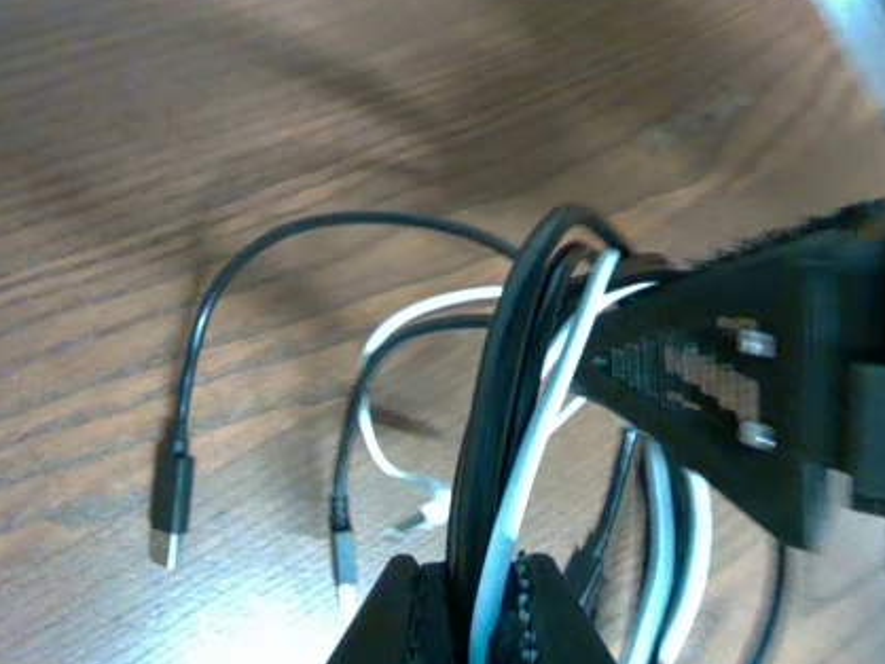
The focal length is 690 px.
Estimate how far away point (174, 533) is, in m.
0.25
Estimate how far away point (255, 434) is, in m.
0.27
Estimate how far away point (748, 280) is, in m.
0.14
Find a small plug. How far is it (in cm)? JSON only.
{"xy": [174, 478], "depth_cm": 25.2}
